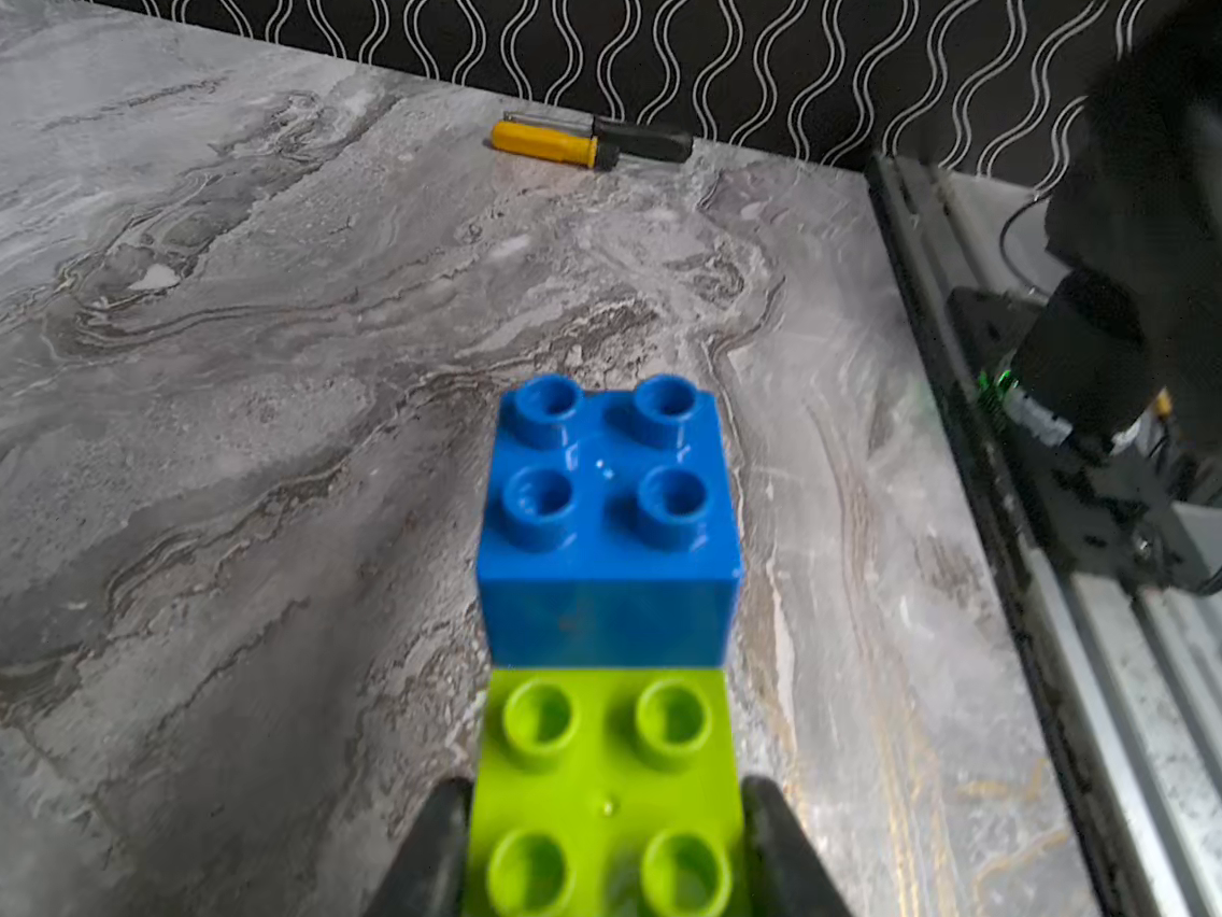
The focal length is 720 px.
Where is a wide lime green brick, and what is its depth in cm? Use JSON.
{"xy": [610, 801], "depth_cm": 8.2}
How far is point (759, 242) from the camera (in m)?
0.484
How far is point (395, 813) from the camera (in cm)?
20.7
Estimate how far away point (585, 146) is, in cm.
50.3
